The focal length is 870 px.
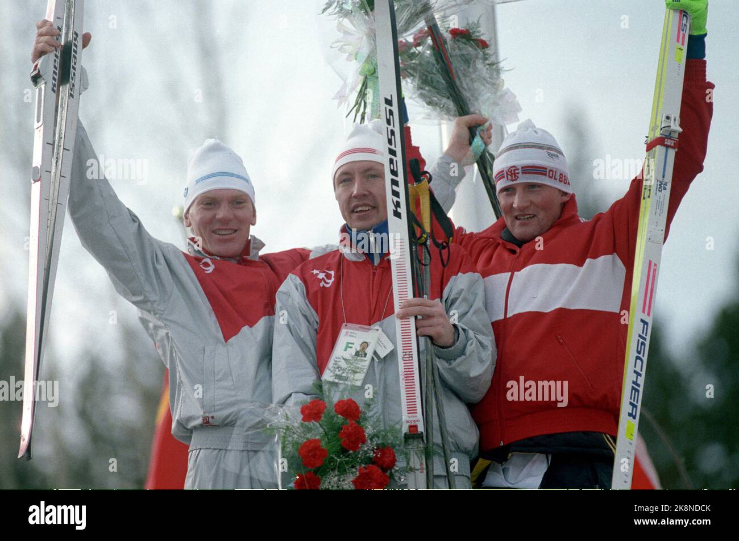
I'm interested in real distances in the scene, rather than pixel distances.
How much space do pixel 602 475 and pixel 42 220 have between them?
6.72ft

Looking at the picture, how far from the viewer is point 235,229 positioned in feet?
11.7

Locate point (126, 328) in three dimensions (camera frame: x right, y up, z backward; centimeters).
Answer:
(-306, -73, -1093)

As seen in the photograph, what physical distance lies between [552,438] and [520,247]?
81 centimetres

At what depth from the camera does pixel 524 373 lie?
3092 millimetres

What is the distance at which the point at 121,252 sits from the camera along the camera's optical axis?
10.3ft

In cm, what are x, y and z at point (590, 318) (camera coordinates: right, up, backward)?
(80, -17, -315)

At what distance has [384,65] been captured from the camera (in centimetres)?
292

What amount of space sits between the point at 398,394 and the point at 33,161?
4.67 ft

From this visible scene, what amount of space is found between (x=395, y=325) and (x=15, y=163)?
831 centimetres

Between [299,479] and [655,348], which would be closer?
[299,479]

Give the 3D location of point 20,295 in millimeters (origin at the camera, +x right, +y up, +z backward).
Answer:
(-4029, -292, -10023)

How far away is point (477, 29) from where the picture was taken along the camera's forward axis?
13.1 ft

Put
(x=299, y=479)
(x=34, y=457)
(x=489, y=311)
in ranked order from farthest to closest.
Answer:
(x=34, y=457)
(x=489, y=311)
(x=299, y=479)

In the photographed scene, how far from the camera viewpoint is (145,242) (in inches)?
127

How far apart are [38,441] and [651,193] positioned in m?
9.77

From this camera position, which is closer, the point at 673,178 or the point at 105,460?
the point at 673,178

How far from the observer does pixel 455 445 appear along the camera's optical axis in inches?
117

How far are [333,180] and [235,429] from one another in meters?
1.05

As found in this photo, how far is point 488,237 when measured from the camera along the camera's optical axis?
3.60 m

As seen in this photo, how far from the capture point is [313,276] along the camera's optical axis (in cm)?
331

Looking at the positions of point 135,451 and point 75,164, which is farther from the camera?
point 135,451

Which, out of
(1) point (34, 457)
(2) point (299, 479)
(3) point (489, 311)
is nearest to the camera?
(2) point (299, 479)
